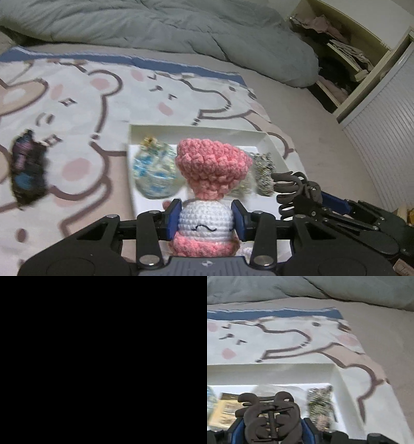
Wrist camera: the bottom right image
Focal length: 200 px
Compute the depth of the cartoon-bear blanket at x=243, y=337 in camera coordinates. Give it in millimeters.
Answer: approx. 511mm
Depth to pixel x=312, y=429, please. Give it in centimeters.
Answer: approx. 11.1cm
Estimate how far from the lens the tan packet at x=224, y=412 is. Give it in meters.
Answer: approx. 0.288m
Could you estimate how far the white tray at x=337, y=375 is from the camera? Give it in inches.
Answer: approx. 15.1in
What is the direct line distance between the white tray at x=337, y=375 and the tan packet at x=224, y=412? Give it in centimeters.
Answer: approx. 21.2cm
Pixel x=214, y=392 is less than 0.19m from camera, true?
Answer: no
